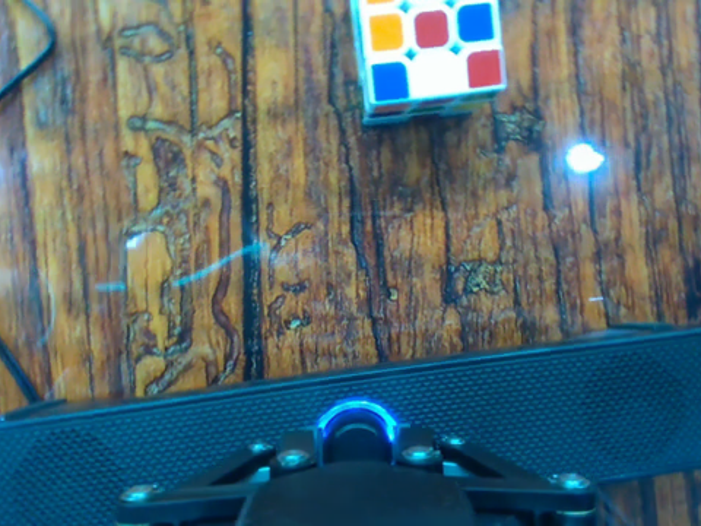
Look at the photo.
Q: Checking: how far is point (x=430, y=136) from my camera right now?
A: 12.7 in
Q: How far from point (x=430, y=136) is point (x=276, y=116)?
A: 3.0 in
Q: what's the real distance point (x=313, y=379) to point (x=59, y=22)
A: 8.1 in
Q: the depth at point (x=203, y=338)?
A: 12.7 in
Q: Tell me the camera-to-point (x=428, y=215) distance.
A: 12.8 in
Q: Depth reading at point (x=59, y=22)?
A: 12.3 in
